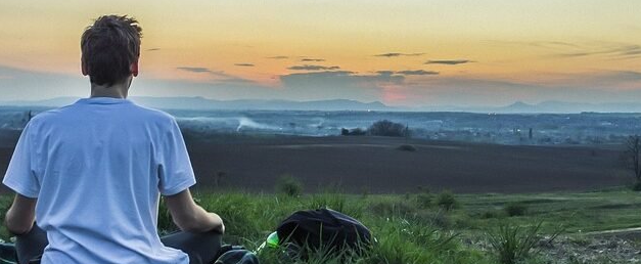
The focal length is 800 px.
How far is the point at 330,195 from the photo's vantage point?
655 cm

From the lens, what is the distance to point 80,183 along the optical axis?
2943 mm

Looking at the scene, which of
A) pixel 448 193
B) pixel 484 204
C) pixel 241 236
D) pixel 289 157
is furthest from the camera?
pixel 289 157

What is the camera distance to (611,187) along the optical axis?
2040 inches

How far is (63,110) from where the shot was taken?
9.75 ft

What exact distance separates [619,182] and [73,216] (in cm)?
5626

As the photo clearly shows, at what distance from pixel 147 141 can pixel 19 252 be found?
1.03 metres

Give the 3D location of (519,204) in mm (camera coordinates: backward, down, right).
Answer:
(-31883, 2926, 8095)

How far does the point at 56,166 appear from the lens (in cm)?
293

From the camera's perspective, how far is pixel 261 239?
5.15 meters

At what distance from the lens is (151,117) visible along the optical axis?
9.74ft

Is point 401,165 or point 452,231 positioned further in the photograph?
point 401,165

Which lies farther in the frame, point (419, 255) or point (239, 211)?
point (239, 211)

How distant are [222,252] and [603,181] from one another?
2278 inches

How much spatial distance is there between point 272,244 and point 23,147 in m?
1.45

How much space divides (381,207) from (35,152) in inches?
225

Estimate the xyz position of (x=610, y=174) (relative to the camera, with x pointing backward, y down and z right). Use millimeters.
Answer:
(-60246, 3270, 22425)

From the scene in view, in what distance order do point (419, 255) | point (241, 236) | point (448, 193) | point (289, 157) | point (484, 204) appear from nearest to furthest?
1. point (419, 255)
2. point (241, 236)
3. point (448, 193)
4. point (484, 204)
5. point (289, 157)

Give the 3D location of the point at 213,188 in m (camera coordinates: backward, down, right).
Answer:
(-7.20, 0.51, -0.96)

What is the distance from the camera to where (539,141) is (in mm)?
75890

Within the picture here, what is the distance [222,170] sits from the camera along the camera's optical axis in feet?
33.9

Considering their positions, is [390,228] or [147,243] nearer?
[147,243]

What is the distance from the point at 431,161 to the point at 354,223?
58.1 meters
